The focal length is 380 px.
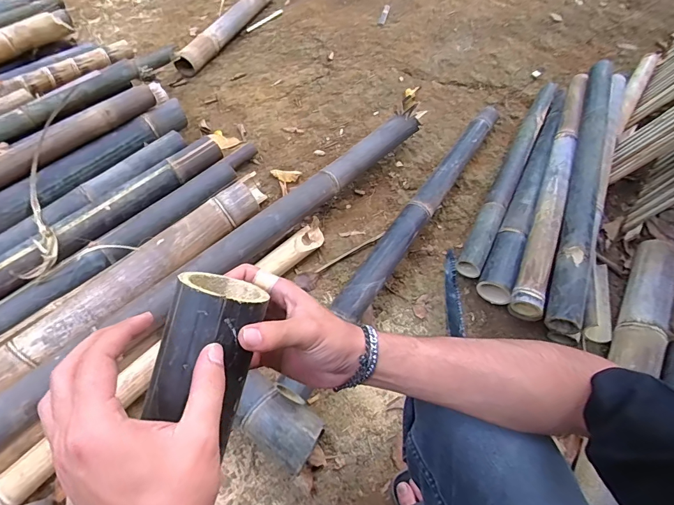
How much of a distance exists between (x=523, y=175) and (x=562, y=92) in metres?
0.396

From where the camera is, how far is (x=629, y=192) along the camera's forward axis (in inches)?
41.37

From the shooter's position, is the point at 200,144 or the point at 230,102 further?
the point at 230,102

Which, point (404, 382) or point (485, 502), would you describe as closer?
point (404, 382)

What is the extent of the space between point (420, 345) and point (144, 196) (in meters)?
0.950

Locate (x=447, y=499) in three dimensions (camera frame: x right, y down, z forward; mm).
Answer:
(113, 254, 391)

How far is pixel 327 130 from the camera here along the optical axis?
50.21 inches

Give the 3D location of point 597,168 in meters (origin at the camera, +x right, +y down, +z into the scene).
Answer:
(0.642, -0.207, 0.937)

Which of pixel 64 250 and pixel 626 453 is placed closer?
pixel 626 453

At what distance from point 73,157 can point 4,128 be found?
0.231 metres

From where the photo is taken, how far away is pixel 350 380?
1.072ft

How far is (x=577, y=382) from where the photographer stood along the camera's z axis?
0.329 meters

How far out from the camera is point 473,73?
146.8 cm

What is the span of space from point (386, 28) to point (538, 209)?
122.2 centimetres

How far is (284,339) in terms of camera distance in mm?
266

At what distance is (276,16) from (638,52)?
1521mm

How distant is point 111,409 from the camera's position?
201 mm

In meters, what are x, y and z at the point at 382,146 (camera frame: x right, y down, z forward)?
(0.125, -0.291, 1.041)

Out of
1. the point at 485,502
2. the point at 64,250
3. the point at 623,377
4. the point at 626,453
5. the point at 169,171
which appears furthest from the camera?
the point at 169,171

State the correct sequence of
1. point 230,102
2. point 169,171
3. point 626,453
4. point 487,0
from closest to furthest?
point 626,453
point 169,171
point 230,102
point 487,0

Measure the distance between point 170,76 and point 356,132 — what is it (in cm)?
85.3

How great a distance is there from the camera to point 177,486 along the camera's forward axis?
7.71 inches

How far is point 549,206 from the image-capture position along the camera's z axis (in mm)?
909
